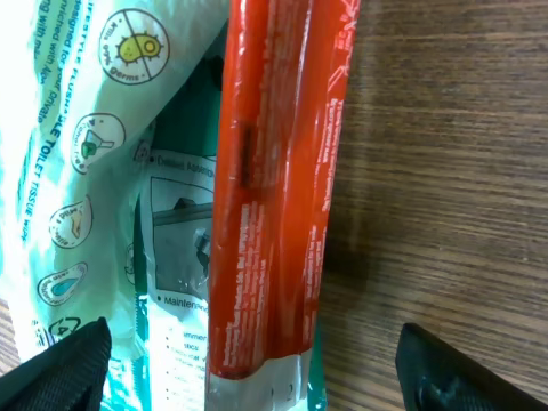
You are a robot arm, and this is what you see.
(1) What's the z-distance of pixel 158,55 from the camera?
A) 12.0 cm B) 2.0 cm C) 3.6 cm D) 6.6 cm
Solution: D)
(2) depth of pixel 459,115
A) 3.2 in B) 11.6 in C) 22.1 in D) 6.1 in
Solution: A)
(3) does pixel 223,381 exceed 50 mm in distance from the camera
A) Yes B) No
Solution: A)
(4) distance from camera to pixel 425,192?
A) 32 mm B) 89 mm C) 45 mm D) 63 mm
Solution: B)
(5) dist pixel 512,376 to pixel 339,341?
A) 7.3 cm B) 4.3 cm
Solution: B)
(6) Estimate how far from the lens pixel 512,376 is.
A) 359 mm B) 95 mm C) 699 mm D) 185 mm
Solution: B)
